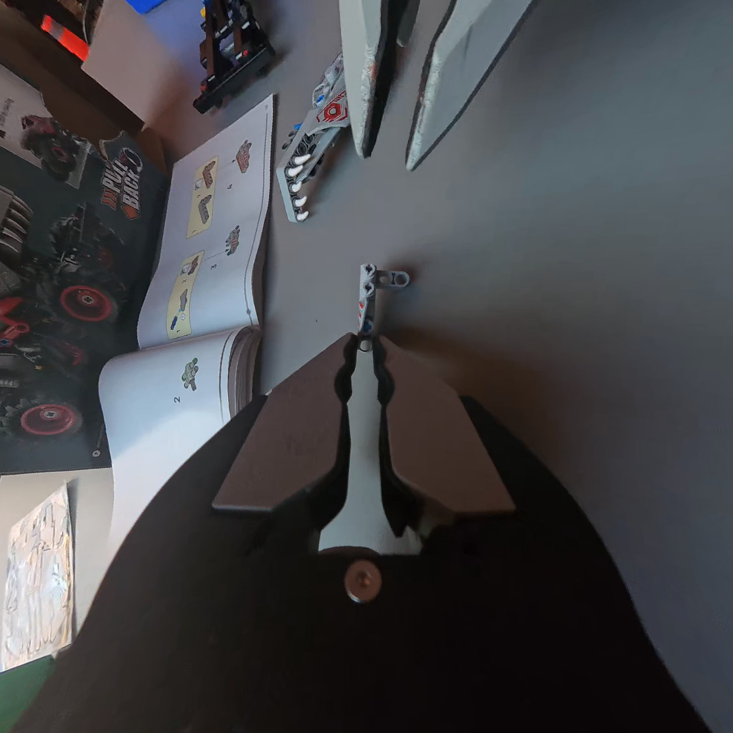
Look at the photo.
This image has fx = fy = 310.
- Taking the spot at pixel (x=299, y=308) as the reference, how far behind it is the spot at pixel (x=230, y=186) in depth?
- It's 0.057 metres farther away.
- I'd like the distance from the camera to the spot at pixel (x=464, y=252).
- The depth is 0.144 metres.
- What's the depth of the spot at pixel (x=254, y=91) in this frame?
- Estimated at 0.256 metres.
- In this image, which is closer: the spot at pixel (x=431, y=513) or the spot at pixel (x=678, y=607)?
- The spot at pixel (x=431, y=513) is the nearer one.
